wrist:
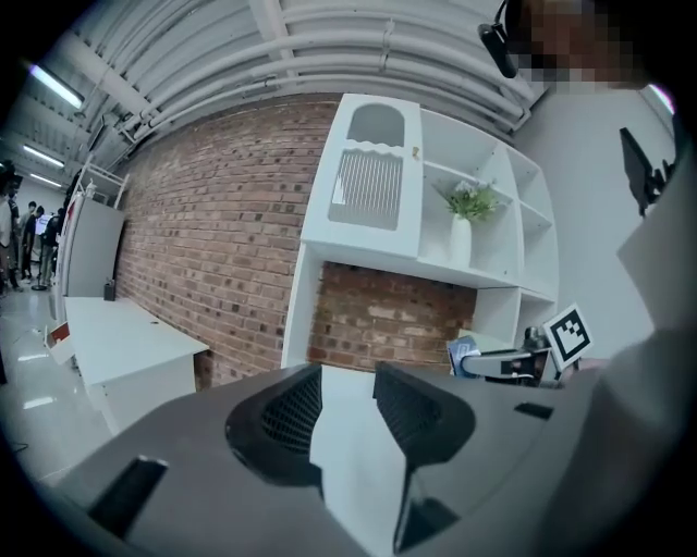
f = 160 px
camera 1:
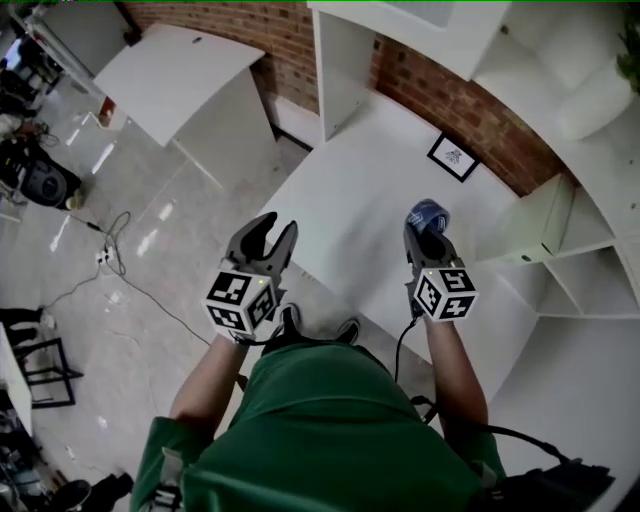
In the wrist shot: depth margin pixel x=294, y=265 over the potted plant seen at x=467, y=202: 0.312 m.
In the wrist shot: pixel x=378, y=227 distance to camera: 0.407 m.
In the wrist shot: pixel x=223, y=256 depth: 0.765 m.
